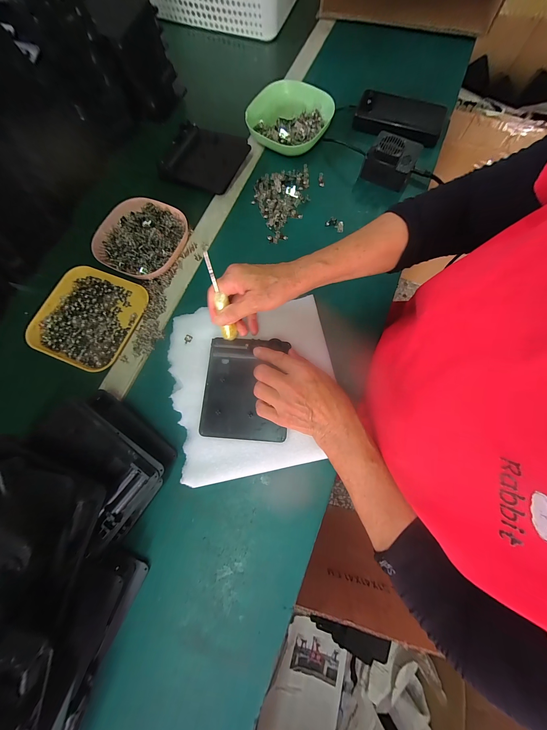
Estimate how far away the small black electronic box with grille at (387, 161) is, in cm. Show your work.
Opposite edges: (401, 136), (380, 186)
Actual span: about 9.1 cm
Apparent span = sqrt((401 - 380)^2 + (186 - 136)^2) = 54 px
Focal length: about 250 px
Depth = focal length * actual span / apparent span = 250 * 9.1 / 54 = 42.1 cm
